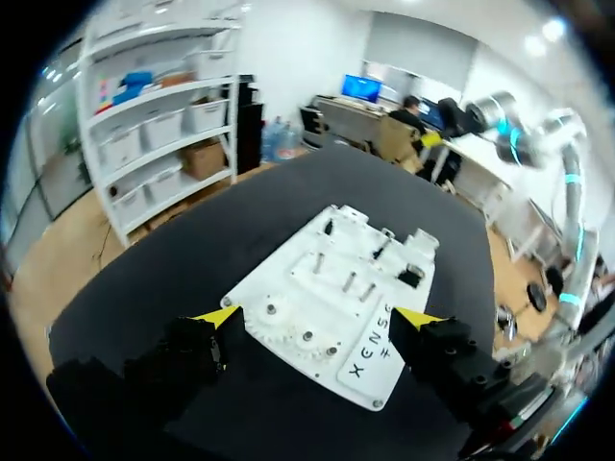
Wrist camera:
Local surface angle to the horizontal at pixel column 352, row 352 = 4°
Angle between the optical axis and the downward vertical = 48°
